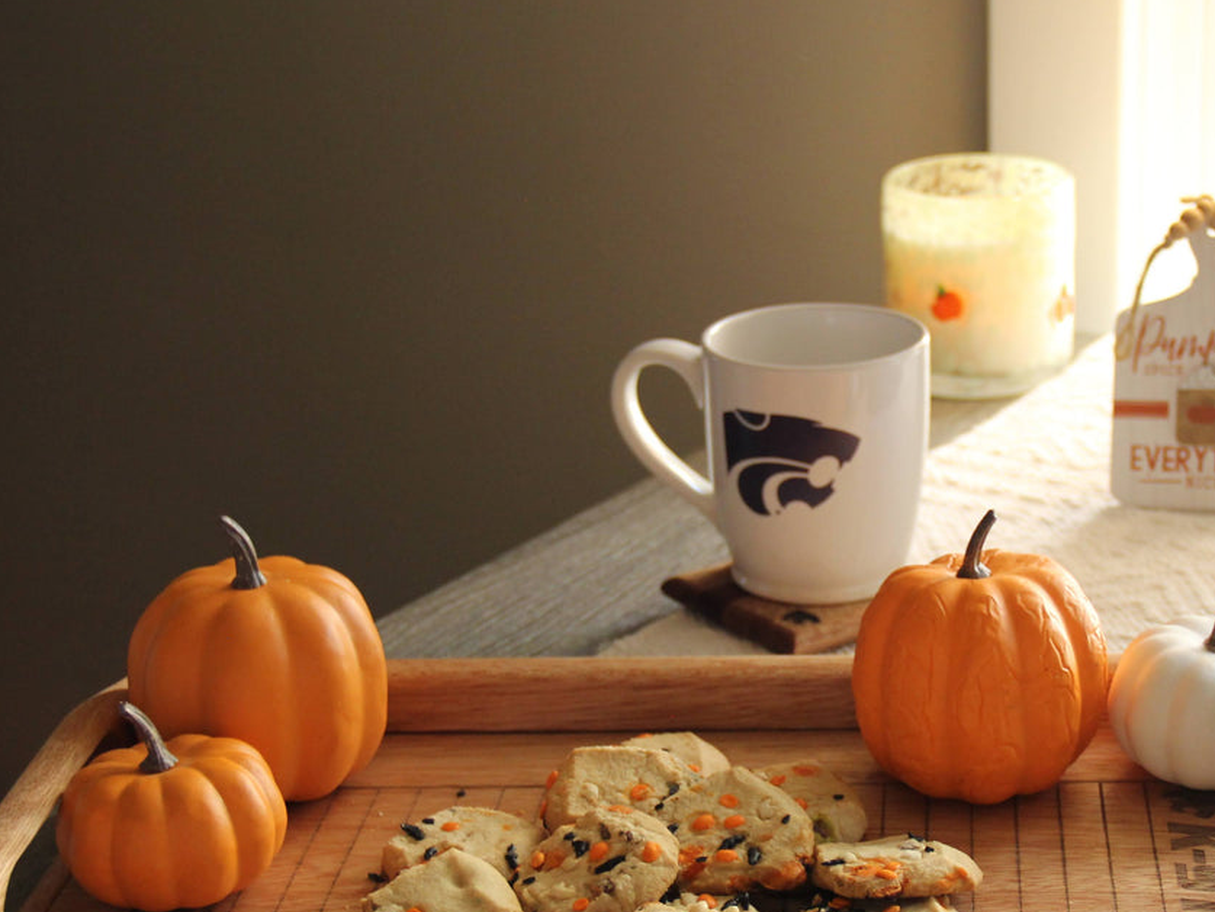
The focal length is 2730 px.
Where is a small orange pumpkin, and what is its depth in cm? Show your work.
Pixel: (979, 673)
Edge pixels: (893, 774), (1067, 572)
Size in the image = sqrt((1067 - 893)^2 + (774 - 572)^2) = 267 px
Physical size: about 8.9 cm
Depth = focal length * physical size / size in the image = 2730 * 8.9 / 267 = 91.0 cm
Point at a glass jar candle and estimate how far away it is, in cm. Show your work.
Pixel: (984, 266)
Edge pixels: (958, 154), (1015, 394)
Size in the image = sqrt((1015 - 958)^2 + (394 - 154)^2) = 247 px
Physical size: about 12.3 cm
Depth = focal length * physical size / size in the image = 2730 * 12.3 / 247 = 135.9 cm
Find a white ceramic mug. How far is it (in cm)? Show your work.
Pixel: (796, 442)
Edge pixels: (725, 320), (880, 581)
Size in the image = sqrt((880 - 725)^2 + (581 - 320)^2) = 304 px
Physical size: about 12.2 cm
Depth = focal length * physical size / size in the image = 2730 * 12.2 / 304 = 109.6 cm
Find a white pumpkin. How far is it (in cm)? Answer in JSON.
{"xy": [1214, 700], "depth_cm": 90.6}
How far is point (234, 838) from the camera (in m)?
0.870
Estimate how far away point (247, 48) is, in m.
1.734
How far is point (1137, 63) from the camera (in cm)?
145.3
